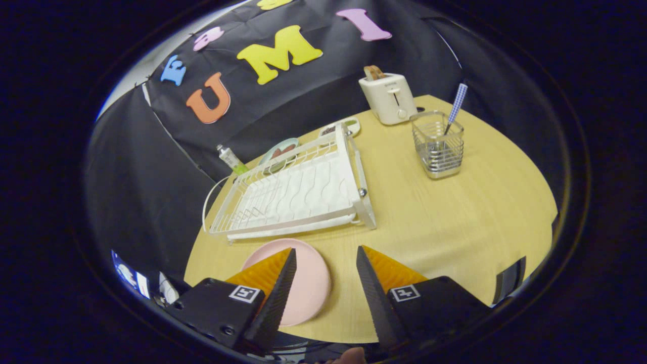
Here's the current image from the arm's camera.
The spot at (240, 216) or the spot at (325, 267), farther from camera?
The spot at (240, 216), I'd say.
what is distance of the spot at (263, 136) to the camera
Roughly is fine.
That's 79 centimeters.
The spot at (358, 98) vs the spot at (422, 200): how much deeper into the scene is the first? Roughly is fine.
Close to 41 centimeters.
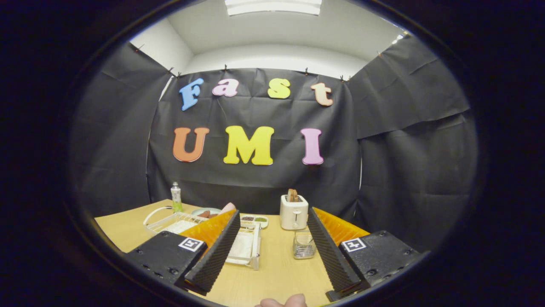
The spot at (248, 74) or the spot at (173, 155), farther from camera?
The spot at (248, 74), I'd say.
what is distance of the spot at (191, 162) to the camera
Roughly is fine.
That's 87 centimeters.
